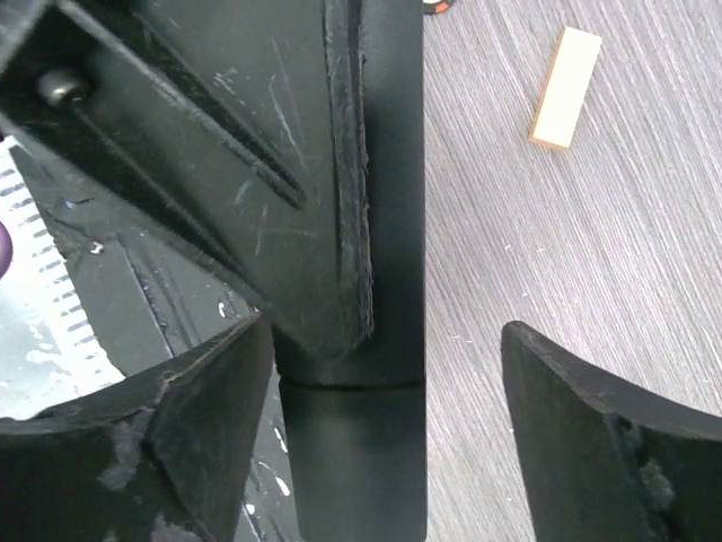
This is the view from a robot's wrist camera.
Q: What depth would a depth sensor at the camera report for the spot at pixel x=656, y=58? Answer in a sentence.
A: The estimated depth of the spot at pixel x=656, y=58 from the camera is 318 millimetres.
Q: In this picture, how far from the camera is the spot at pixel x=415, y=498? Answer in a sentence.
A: Along the camera's viewing axis, the spot at pixel x=415, y=498 is 138 millimetres out.
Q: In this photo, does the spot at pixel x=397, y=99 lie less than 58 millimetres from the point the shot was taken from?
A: no
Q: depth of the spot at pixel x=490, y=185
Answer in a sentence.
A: The camera's distance to the spot at pixel x=490, y=185 comes out to 326 millimetres.
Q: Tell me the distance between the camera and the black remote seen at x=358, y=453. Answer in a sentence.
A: By my estimate, the black remote seen at x=358, y=453 is 129 millimetres from the camera.
